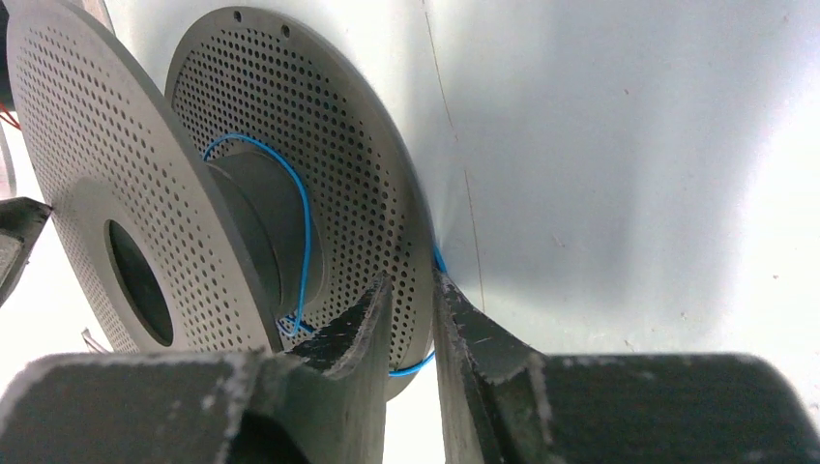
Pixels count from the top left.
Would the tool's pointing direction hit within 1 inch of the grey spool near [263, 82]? No
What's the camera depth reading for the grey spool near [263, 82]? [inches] 6.7 inches
